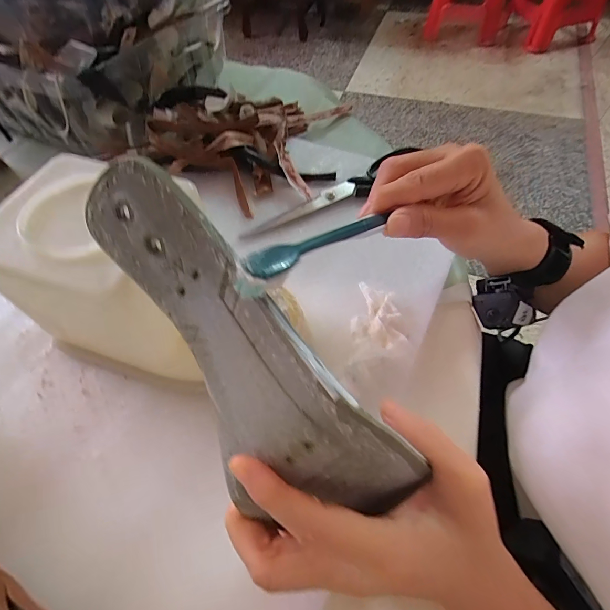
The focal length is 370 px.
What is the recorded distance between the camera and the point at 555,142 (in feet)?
4.937

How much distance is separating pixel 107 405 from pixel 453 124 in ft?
5.812

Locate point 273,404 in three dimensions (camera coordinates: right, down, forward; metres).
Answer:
(-0.013, 0.041, 0.150)

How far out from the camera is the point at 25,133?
46.4 cm

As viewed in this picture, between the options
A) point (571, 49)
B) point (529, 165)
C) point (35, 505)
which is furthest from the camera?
point (571, 49)

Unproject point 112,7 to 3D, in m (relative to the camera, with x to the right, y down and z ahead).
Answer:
(-0.196, -0.303, 0.375)

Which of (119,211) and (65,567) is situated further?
(65,567)

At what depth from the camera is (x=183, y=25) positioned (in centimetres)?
40.4

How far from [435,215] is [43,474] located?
0.999 feet

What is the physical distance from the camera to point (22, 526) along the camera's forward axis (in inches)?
8.83

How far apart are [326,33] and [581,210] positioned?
5.733 feet

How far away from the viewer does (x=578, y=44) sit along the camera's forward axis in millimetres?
1865

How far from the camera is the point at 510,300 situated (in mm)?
303

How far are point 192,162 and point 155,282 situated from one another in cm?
25.6

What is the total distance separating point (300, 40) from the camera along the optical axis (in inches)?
83.19

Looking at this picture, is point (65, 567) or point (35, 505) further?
point (35, 505)

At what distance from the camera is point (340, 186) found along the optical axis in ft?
1.244

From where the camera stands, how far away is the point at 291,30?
6.783 feet

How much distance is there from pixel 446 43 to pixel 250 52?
1035 mm

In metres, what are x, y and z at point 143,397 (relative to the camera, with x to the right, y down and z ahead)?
(-0.120, 0.068, 0.272)

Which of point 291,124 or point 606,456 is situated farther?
point 291,124

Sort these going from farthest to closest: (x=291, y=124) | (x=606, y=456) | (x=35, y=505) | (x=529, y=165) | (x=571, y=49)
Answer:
(x=571, y=49) > (x=529, y=165) > (x=291, y=124) > (x=35, y=505) > (x=606, y=456)
